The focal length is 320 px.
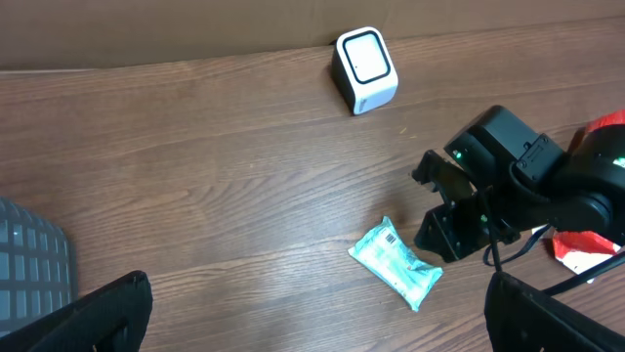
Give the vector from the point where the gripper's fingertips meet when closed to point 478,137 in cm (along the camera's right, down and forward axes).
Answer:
(15.8, -7.1, 20.7)

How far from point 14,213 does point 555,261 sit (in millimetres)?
777

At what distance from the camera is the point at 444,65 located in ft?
2.172

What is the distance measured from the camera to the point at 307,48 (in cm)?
63.6

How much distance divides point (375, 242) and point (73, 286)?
439 millimetres

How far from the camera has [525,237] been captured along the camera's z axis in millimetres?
553

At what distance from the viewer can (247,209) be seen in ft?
1.687

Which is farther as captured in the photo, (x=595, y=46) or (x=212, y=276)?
(x=595, y=46)

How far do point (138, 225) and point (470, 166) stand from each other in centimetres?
46.9

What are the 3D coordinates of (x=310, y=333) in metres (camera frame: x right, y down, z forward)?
(-0.006, 0.230, 0.463)

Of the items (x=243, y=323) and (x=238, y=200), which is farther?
(x=238, y=200)

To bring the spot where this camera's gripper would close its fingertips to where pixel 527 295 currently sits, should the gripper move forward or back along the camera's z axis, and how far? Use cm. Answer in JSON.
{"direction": "back", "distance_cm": 2.2}

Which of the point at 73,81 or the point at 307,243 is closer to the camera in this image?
the point at 307,243

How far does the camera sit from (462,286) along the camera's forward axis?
0.512 meters

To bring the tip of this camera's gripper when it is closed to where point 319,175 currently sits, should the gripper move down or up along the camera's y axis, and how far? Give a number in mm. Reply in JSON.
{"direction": "up", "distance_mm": 36}

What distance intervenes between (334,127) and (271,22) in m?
0.219

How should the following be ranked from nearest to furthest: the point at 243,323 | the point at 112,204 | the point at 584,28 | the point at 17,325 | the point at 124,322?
1. the point at 124,322
2. the point at 17,325
3. the point at 243,323
4. the point at 112,204
5. the point at 584,28

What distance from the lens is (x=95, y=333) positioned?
0.072 meters

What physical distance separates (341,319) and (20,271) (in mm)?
394

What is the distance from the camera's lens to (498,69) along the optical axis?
0.675 meters

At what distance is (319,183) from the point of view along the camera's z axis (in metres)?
0.543

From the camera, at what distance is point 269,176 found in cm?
53.7

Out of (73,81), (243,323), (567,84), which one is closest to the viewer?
(243,323)

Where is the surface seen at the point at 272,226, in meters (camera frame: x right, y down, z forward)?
(-0.066, 0.079, 0.510)

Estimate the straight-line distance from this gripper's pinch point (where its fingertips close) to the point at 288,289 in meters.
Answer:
0.411

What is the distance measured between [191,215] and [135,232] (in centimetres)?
8.6

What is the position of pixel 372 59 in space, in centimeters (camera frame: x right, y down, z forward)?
(10.1, -20.4, 54.8)
